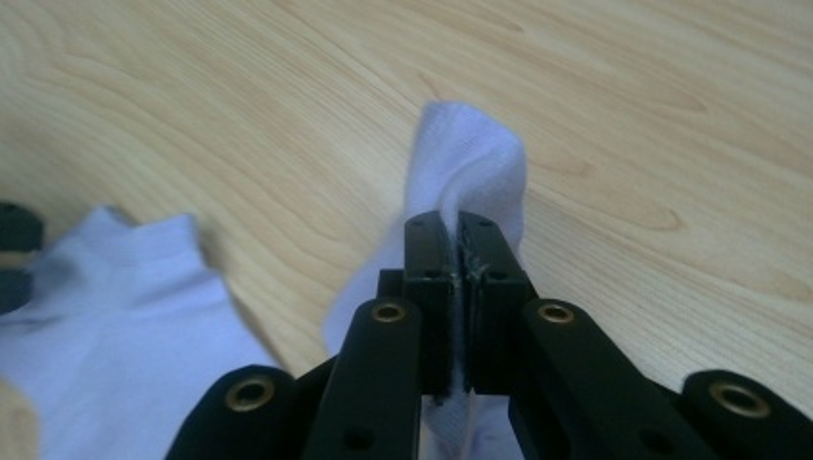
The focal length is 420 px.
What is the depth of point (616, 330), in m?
0.15
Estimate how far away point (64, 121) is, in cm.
22.5
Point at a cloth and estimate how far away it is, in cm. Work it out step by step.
Position in the image: (125, 338)
Endpoints: (26, 392), (220, 280)
Size in pixels = sqrt((220 - 26)^2 + (392 - 280)^2) = 224 px
Physical size ≈ 8.5 cm
Depth = focal length * physical size / size in pixels = 420 * 8.5 / 224 = 15.9 cm
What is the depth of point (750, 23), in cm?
21.4
